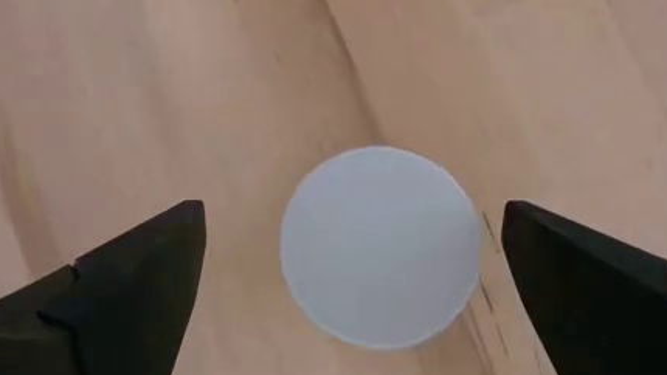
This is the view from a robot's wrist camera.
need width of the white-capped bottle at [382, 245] 0.044m
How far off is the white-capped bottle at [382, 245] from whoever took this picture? 0.110m
